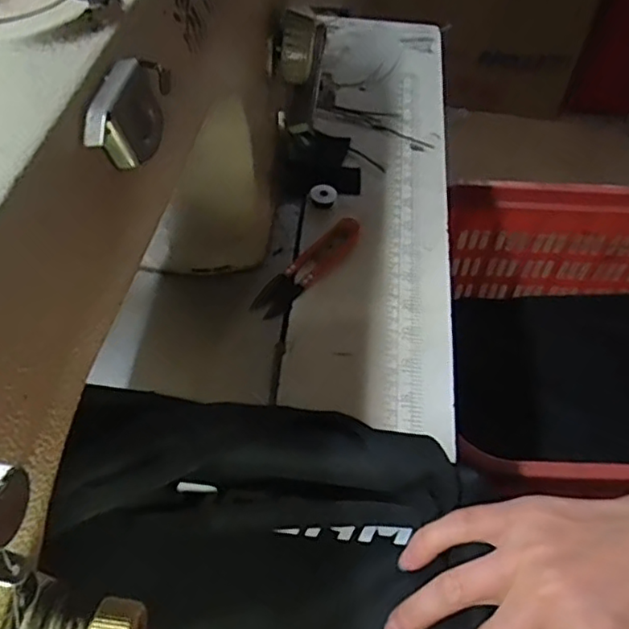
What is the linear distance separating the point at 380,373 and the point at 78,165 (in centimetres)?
26.1

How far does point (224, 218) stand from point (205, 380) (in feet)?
0.33

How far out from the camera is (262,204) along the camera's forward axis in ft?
1.38

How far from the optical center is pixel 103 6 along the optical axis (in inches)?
7.28

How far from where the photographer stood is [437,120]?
53.9cm

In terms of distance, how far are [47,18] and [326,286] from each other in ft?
0.91

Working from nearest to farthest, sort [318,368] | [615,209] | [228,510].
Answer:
[228,510]
[318,368]
[615,209]

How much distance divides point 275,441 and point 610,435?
694 millimetres

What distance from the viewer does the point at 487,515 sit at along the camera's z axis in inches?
11.17

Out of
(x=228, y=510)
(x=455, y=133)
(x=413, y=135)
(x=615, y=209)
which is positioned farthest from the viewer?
(x=455, y=133)

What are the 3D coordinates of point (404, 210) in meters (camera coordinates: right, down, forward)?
(0.070, -0.081, 0.480)

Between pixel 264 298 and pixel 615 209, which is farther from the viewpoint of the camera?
pixel 615 209

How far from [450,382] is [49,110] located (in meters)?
0.29

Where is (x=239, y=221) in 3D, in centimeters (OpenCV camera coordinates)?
(-4.7, -5.9, 38.8)

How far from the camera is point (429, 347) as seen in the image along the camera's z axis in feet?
1.31

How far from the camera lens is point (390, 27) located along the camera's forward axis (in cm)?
62.1

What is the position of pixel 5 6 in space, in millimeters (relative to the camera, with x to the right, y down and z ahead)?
(-88, -88, 176)

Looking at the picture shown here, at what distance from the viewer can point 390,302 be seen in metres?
0.43

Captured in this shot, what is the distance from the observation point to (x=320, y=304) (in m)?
0.42

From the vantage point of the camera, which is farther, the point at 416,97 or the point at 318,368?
the point at 416,97

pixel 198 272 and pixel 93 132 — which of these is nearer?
pixel 93 132

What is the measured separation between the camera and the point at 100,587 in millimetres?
293

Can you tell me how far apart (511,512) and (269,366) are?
0.559 ft
